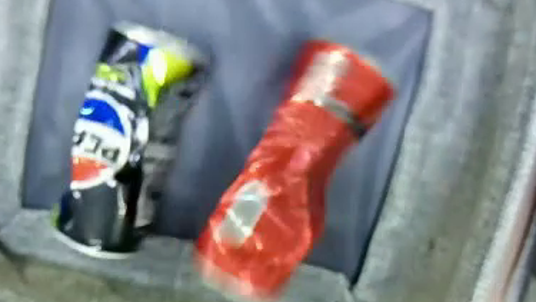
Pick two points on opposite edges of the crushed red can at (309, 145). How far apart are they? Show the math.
Real size ~ 12.2 cm
Edge pixels: (229, 290), (359, 56)
Apparent size = sqrt((359 - 229)**2 + (290 - 56)**2) = 268 px
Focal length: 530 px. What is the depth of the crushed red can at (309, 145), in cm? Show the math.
Distance from the camera = focal length * real size / apparent size = 530 * 12.2 / 268 = 24.1 cm
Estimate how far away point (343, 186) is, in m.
0.288
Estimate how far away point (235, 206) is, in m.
0.237
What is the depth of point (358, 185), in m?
0.288
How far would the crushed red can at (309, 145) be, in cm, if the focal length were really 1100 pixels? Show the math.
Distance from the camera = focal length * real size / apparent size = 1100 * 12.2 / 268 = 50.1 cm
